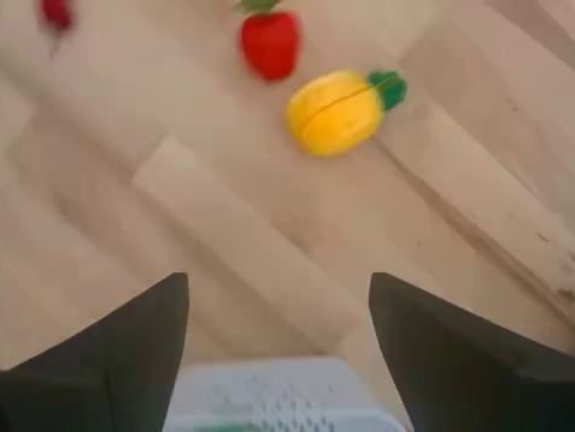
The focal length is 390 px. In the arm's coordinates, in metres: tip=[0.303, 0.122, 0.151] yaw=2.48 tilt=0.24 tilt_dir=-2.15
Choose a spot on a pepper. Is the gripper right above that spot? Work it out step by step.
Pepper: pixel (338, 111)
Going straight down, the gripper lands at: (267, 215)
Error right in the picture ≈ 0.039 m
Error up in the picture ≈ 0.066 m
Picture right, in the arm's axes = (cos(yaw), sin(yaw)) = (cos(2.48), sin(2.48)) = (-0.789, 0.614)
Picture up, in the arm's axes = (-sin(yaw), cos(yaw)) = (-0.614, -0.789)
Move = error right · picture right + error up · picture up = 0.039 · (-0.789, 0.614) + 0.066 · (-0.614, -0.789) = (-0.071, -0.028) m
Goal = tip + move = (0.303, 0.122) + (-0.071, -0.028) = (0.232, 0.094) m
Length of the move = √((-0.071)² + (-0.028)²) = 0.076 m
Lined up (within 0.02 m)? 0.076 ≥ 0.02, so no
